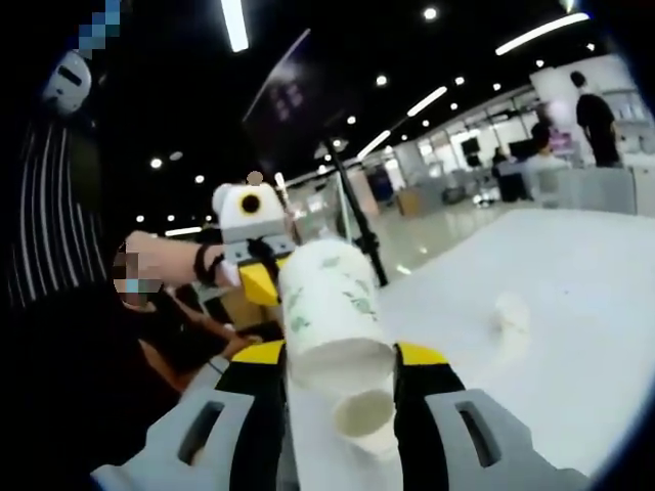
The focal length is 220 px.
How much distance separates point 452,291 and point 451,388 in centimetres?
51.6

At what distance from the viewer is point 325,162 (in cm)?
561.2

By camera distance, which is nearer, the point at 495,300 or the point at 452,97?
the point at 495,300

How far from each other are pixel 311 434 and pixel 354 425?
0.15 metres

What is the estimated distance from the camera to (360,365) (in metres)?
0.10

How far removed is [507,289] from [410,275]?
0.35 meters

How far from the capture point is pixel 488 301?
1.302ft

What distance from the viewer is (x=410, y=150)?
4.92 meters

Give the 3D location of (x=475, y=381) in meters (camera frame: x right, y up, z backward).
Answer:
(0.208, -0.202, -0.238)

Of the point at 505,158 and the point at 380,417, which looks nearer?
the point at 380,417

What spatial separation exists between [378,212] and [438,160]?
213.8 cm

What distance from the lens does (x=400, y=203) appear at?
17.130 ft

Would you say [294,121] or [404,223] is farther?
[404,223]

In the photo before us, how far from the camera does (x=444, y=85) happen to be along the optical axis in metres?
2.96

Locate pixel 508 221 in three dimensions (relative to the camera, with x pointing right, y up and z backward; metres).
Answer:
(0.754, 0.124, -0.750)

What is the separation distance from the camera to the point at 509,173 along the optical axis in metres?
3.18

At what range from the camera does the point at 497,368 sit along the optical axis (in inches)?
9.18

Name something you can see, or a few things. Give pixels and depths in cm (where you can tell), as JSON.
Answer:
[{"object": "worktop", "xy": [573, 307]}, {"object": "small cup", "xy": [510, 311], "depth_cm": 25.4}]
